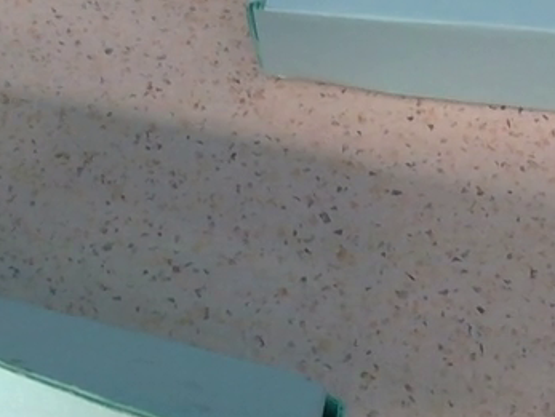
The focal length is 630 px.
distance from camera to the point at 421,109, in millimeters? Roughly 249 mm from the viewpoint.
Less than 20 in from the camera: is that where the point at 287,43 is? yes
